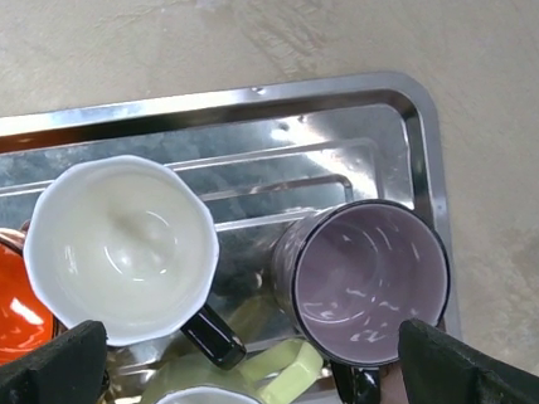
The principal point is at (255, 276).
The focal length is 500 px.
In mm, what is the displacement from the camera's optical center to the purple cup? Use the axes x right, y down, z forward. (73, -5, 343)
